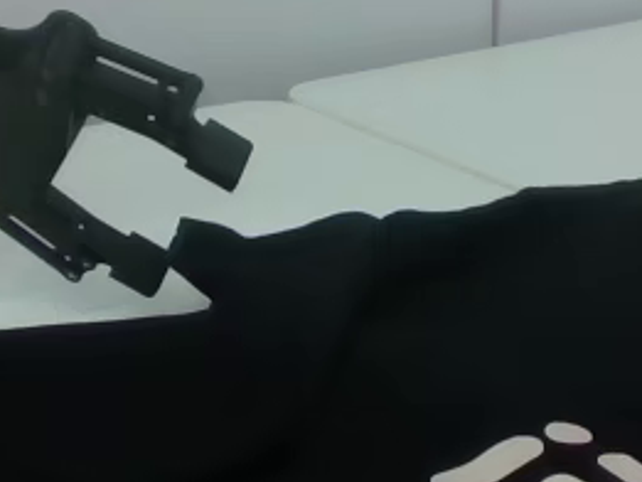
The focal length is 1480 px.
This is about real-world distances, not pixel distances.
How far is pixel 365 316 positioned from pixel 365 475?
115 mm

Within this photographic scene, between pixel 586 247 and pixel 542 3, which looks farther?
pixel 542 3

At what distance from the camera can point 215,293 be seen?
0.559 metres

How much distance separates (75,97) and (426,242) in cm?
15.7

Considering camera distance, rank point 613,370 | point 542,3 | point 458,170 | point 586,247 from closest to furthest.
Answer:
point 613,370
point 586,247
point 458,170
point 542,3

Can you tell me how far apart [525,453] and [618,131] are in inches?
14.50

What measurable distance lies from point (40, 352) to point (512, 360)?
0.159 metres

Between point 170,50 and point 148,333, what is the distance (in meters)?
0.397

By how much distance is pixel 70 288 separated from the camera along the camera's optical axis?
586 mm

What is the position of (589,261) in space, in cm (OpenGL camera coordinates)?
(10.5, -0.8, -58.4)

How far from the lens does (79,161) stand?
0.752m

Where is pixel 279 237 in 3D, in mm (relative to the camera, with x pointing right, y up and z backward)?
(-17, 2, -606)

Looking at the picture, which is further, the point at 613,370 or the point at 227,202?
the point at 227,202

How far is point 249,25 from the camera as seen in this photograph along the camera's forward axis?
0.906 m

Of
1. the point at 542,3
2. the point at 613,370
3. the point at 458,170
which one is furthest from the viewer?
the point at 542,3

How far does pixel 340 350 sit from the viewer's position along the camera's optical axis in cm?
50.9

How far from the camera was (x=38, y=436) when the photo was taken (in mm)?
450

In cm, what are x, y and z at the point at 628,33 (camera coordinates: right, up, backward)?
(20.5, 13.9, -100.2)

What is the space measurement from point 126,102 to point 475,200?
20.6 centimetres

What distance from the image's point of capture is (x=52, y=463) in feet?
1.425

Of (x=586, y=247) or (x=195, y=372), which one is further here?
(x=586, y=247)

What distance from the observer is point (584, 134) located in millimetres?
771

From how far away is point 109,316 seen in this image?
0.557 m
